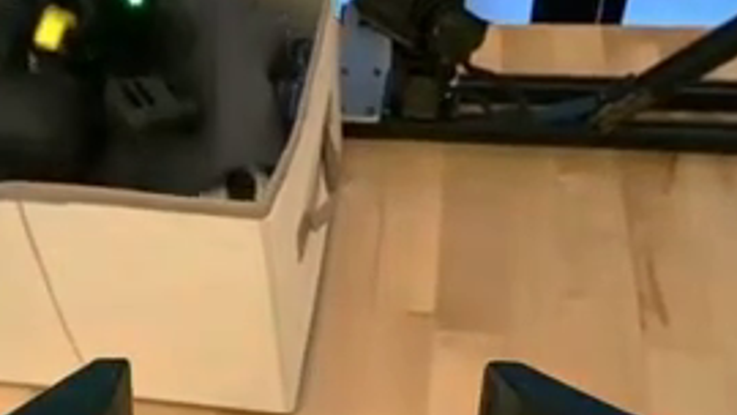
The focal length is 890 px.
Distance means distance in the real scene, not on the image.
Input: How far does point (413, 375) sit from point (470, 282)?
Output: Approx. 0.100 metres.
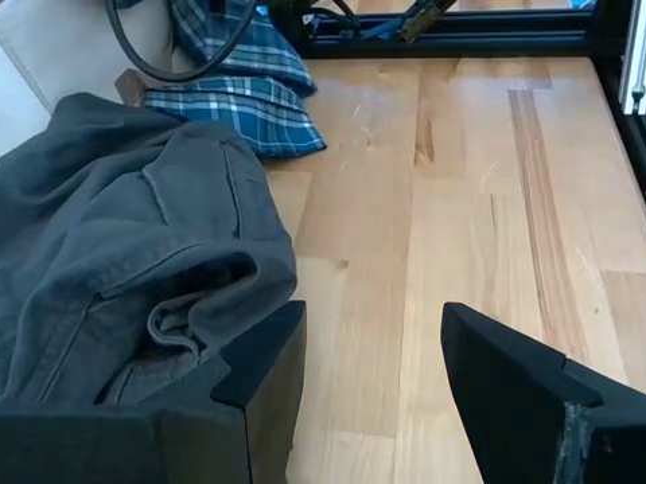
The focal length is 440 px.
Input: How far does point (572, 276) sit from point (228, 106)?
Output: Approx. 0.315 metres.
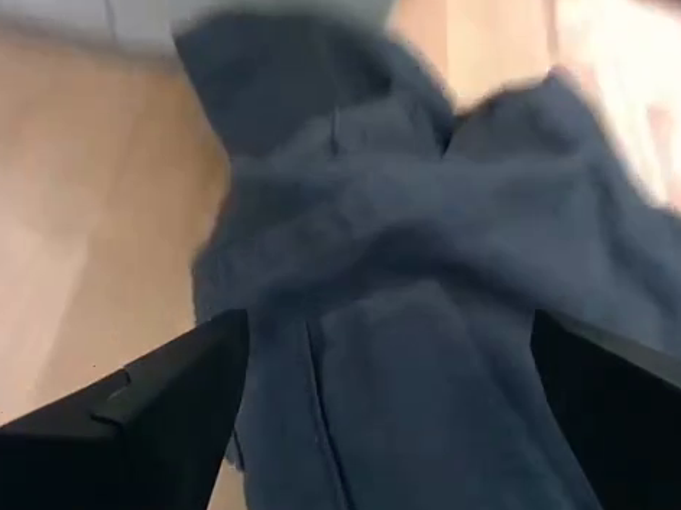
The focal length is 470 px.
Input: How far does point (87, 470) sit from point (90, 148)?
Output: Approx. 0.260 metres.
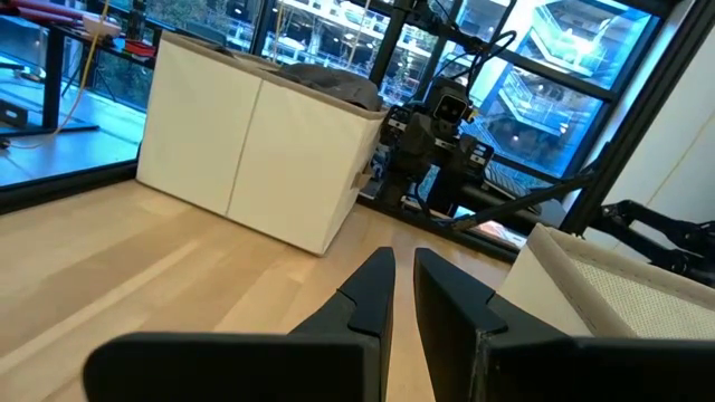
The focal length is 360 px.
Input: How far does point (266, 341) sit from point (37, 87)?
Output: Approx. 4.468 metres.
